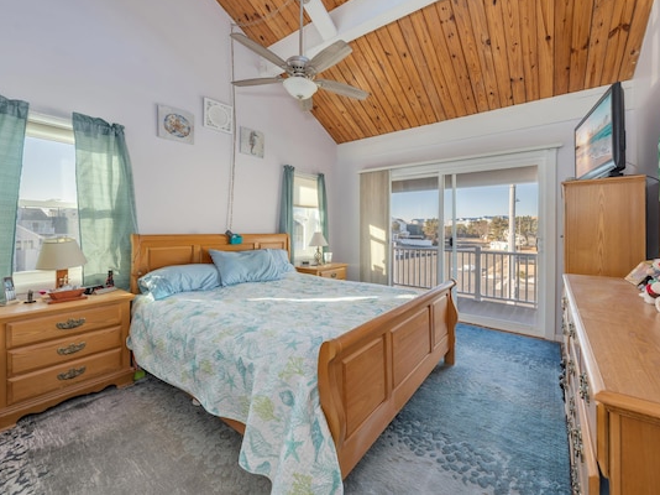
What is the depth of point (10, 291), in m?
2.014
